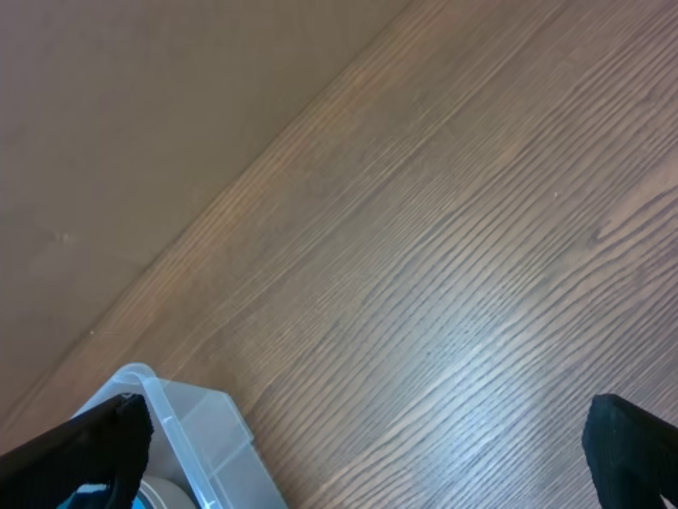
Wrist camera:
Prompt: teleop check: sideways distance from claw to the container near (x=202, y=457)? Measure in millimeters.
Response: left: 134 millimeters

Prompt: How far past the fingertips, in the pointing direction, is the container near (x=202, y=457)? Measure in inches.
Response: about 8.1 inches

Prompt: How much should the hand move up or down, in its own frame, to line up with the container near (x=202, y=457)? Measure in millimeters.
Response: down: 245 millimeters

